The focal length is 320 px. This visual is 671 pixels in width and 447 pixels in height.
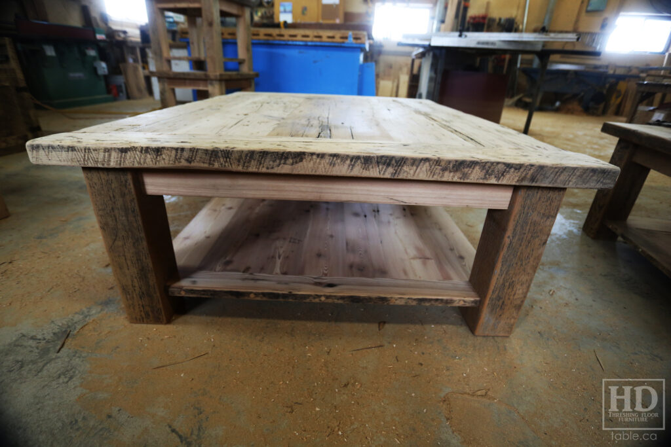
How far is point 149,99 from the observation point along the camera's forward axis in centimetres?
697

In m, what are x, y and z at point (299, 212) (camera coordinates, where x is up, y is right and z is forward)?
(0.06, -0.18, 1.63)

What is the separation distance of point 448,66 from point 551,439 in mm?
4284

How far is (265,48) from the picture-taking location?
3830mm

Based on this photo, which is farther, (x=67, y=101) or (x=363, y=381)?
(x=67, y=101)

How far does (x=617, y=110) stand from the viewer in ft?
26.5

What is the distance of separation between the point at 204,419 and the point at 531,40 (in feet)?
13.9

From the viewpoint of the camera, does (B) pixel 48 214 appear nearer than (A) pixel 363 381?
No

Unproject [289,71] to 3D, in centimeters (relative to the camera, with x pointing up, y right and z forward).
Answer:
(184, -55, 390)

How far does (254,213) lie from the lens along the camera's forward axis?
1.59 m

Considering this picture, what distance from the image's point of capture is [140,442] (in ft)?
2.47

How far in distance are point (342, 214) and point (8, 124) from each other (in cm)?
326

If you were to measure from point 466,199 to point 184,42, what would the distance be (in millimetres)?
5148

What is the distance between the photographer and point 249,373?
943mm

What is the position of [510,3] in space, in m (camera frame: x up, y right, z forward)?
(5.99, 4.75, 8.75)

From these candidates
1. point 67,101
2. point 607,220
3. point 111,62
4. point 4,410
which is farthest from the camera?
point 111,62

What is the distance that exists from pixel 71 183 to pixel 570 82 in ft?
28.4

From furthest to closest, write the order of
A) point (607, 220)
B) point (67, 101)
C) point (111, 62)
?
point (111, 62) → point (67, 101) → point (607, 220)

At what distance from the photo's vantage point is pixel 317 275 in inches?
42.9

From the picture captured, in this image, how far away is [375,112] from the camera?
1.51 m

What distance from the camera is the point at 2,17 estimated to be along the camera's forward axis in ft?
16.0

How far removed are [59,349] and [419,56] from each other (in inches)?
219

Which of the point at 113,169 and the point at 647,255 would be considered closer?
the point at 113,169
